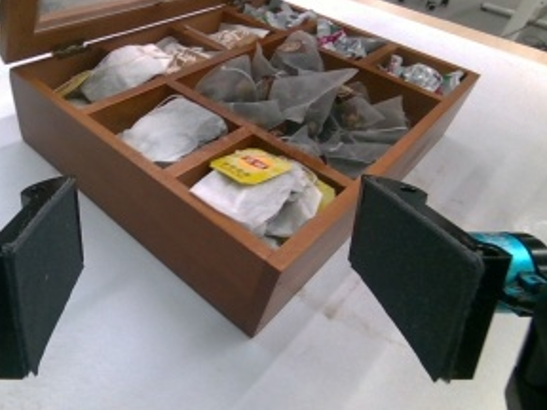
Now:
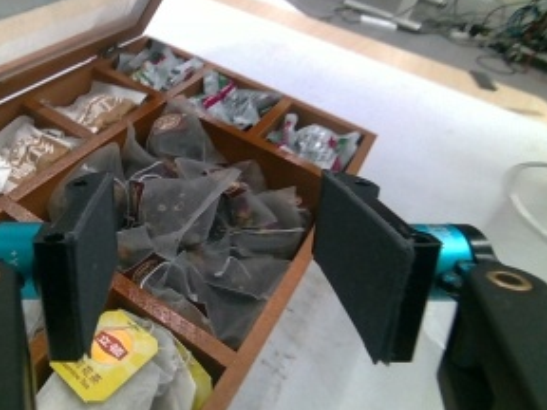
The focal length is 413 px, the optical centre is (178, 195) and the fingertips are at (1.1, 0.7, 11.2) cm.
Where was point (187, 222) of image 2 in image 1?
[309, 101]
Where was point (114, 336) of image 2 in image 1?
[257, 159]
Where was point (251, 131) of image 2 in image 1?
[361, 61]
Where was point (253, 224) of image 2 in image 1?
[362, 125]
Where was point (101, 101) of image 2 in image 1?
[231, 33]
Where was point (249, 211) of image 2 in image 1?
[358, 115]
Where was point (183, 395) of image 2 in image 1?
[310, 201]
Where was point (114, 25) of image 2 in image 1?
out of view
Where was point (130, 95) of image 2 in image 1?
[254, 31]
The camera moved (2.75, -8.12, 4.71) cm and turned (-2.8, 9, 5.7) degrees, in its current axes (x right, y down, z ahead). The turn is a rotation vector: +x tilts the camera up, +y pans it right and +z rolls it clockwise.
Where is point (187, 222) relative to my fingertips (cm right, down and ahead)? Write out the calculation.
Same point in image 1: (309, 101)
Lens distortion: small
Without the rotation = (309, 101) rotated by (2.8, -9, -5.7) degrees = (231, 74)
Parallax in y = 74 - 222 = -148 px
Pixels from centre = 74 - 195 = -121 px
Depth = (focal length · move down - pixels from centre · move ahead) / parallax = (413 · (-8.12) - (-121) · 4.71) / (-148) = (-3353.56 - (-569.91)) / (-148) = -2783.65 / (-148) = 18.8 cm
Right of the camera = (x - centre x) · depth / focal length = (187 - 178) · 18.8 / 413 = 0.4 cm
Down from the camera = (y - centre y) · depth / focal length = (222 - 195) · 18.8 / 413 = 1.2 cm
Offset = (right, down, depth) - fingertips = (0.4, 1.2, 18.8) - (1.1, 0.7, 11.2) = (-0.7, 0.5, 7.6) cm
Between the fingers? no
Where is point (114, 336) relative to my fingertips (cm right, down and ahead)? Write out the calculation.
Same point in image 1: (257, 159)
Lens distortion: small
Without the rotation = (257, 159) rotated by (2.8, -9, -5.7) degrees = (187, 135)
Parallax in y = 135 - 336 = -201 px
Pixels from centre = 135 - 195 = -60 px
Depth = (focal length · move down - pixels from centre · move ahead) / parallax = (413 · (-8.12) - (-60) · 4.71) / (-201) = (-3353.56 - (-282.6)) / (-201) = -3070.96 / (-201) = 15.3 cm
Right of the camera = (x - centre x) · depth / focal length = (114 - 178) · 15.3 / 413 = -2.4 cm
Down from the camera = (y - centre y) · depth / focal length = (336 - 195) · 15.3 / 413 = 5.2 cm
Offset = (right, down, depth) - fingertips = (-2.4, 5.2, 15.3) - (1.1, 0.7, 11.2) = (-3.5, 4.5, 4.1) cm
Between the fingers? no
